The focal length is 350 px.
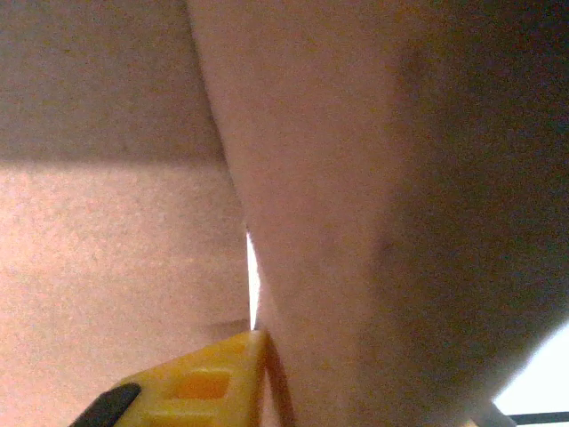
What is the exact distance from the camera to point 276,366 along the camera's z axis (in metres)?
0.080

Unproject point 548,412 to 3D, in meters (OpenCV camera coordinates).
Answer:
(0.109, 0.081, 0.144)

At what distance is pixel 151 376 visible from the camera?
0.066 m

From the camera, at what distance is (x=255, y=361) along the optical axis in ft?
0.235

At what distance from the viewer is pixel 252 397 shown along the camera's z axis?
60 millimetres

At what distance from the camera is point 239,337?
83mm

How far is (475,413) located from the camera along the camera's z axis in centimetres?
5.4

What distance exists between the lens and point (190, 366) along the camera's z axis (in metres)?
0.070

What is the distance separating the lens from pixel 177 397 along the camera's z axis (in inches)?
2.50

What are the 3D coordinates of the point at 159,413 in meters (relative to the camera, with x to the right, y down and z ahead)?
(-0.020, 0.032, 0.056)

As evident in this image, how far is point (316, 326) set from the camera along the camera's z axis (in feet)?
0.252
